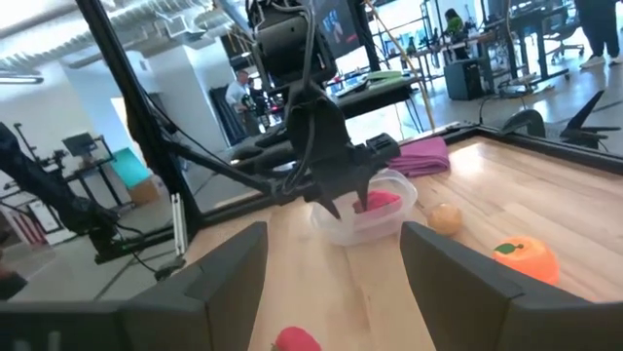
**Question:** After applying np.flipud to the image, which would appear higher, the orange toy fruit at <524, 253> or the red toy strawberry at <290, 334>?
**Answer:** The red toy strawberry.

**Question:** Name the side of the red toy strawberry at <290, 334> where the orange toy fruit at <524, 253> is, right or left.
**Answer:** Right.

**Question:** Should a gripper that must stay clear of the orange toy fruit at <524, 253> avoid moving right from the red toy strawberry at <290, 334>, as seen by the camera?
**Answer:** Yes.

